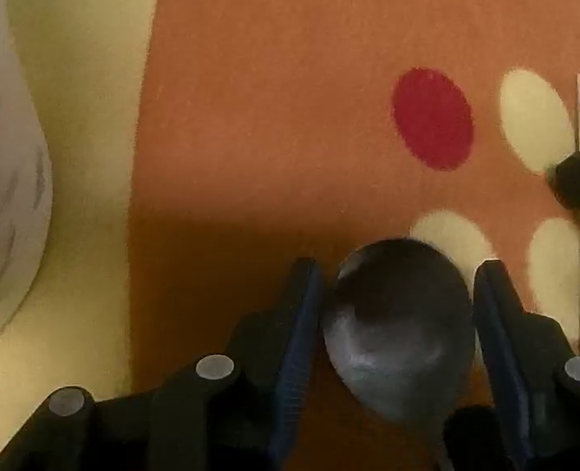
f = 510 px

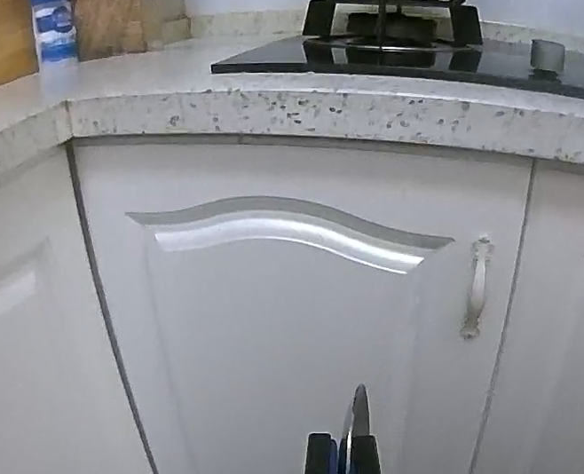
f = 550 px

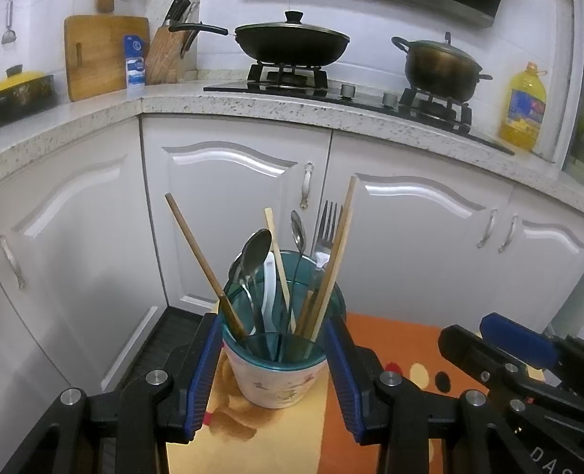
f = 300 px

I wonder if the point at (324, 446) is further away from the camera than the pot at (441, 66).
no

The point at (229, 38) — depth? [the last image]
approx. 0.967 metres

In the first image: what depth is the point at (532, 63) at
approx. 0.166 metres

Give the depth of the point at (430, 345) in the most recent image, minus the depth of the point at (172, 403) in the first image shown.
0.323 metres

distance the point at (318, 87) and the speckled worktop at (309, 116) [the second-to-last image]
approx. 0.026 metres

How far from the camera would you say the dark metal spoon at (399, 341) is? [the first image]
approx. 0.118 metres

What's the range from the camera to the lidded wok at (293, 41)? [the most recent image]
approx. 0.626 metres

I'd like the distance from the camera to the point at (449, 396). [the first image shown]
approx. 0.120 metres

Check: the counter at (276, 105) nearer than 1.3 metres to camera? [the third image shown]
yes

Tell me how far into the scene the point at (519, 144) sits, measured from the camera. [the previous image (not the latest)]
approx. 0.403 metres

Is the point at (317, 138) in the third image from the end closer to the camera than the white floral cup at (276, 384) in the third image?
yes

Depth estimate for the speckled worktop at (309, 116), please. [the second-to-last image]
approx. 0.443 metres

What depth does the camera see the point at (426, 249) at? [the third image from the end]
approx. 0.118 metres

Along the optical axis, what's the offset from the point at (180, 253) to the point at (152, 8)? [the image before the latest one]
approx. 0.279 metres

